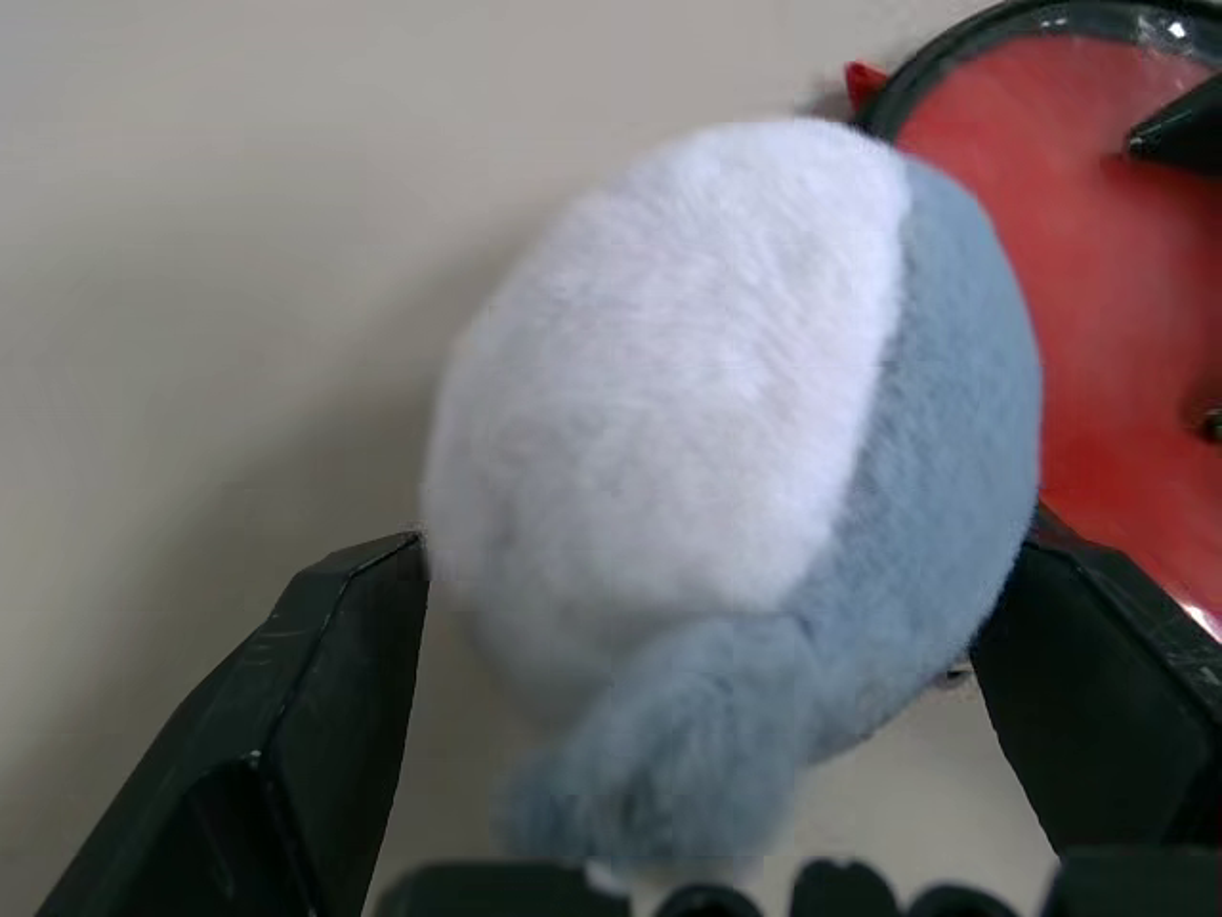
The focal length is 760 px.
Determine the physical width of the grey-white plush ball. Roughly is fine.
Approx. 7cm
